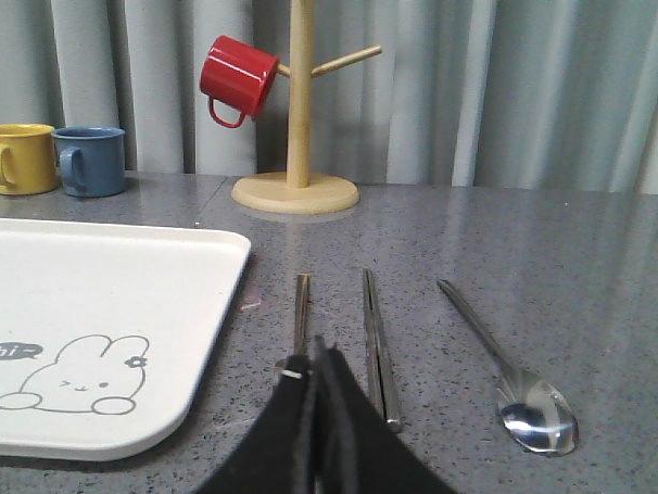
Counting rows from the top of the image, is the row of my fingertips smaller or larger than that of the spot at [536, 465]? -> smaller
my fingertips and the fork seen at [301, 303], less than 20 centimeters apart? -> no
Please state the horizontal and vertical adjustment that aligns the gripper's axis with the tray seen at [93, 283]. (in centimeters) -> left 15.8 centimeters, then down 8.9 centimeters
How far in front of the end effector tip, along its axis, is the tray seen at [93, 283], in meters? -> 0.253 meters
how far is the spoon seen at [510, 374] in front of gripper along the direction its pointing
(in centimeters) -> 16.0 centimeters
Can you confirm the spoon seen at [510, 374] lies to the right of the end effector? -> yes
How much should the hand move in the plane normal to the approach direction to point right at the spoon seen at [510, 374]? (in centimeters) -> right 11.0 centimeters, then down 10.1 centimeters
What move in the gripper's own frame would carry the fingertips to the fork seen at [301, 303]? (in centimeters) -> left 0.9 centimeters, then down 9.5 centimeters, then forward 23.6 centimeters
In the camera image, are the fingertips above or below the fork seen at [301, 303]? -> below
